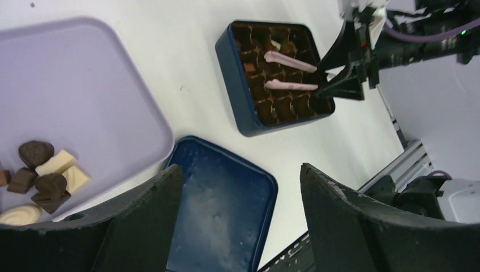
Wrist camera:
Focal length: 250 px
Of the two candidates, the tray near (77, 103) and the brown chocolate near (50, 183), the one nearest the TCP is the brown chocolate.
